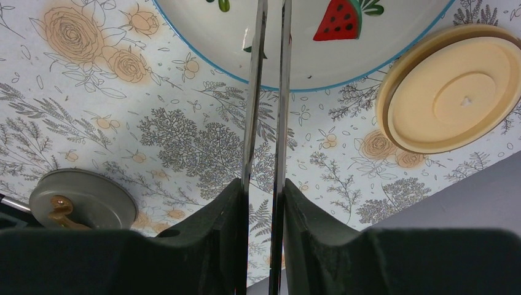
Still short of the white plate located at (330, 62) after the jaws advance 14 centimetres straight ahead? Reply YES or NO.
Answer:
NO
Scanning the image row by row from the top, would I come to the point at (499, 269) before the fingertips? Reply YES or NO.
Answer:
NO.
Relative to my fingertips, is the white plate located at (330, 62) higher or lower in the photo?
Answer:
In the photo, the white plate located at (330, 62) appears higher than the fingertips.
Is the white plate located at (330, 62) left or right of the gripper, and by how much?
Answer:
5.1 centimetres to the right or so.
